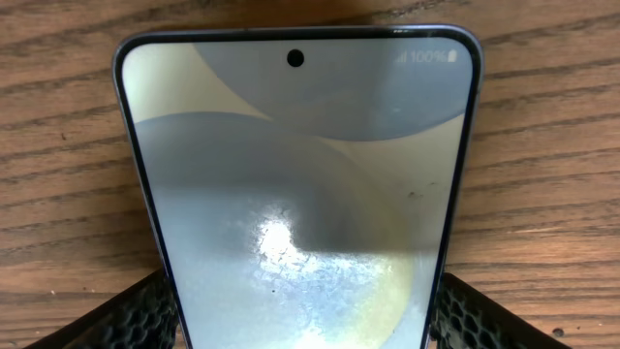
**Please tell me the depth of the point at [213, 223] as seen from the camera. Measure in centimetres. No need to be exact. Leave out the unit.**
8

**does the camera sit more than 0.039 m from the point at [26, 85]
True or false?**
true

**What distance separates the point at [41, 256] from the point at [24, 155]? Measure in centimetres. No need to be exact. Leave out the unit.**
3

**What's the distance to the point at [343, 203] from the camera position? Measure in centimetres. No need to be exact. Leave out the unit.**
8

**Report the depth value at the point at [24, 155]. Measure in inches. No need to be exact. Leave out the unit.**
3

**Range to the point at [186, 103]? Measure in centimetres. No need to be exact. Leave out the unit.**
7

